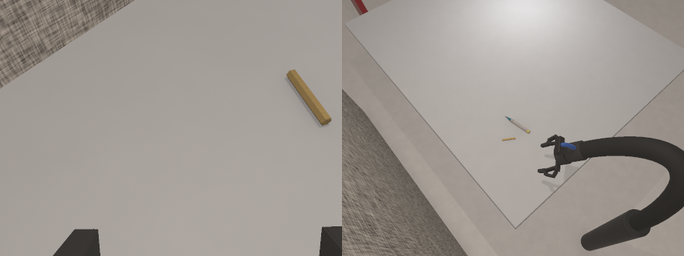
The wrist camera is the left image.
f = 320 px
> In this picture, how far from the camera is point (x=96, y=201)? Roughly is fine.
About 8 inches.
> Give me the range from the camera to point (x=142, y=160). Roughly is fine.
It's 9 inches away.
> Which one is more in the foreground, point (x=287, y=205) or point (x=249, y=50)?
Looks like point (x=287, y=205).
> What depth would a depth sensor at the camera report for point (x=80, y=217)? Roughly is fine.
8 inches or so.
> What's farther from the viewpoint: point (x=257, y=108) or point (x=133, y=247)?
Point (x=257, y=108) is farther.
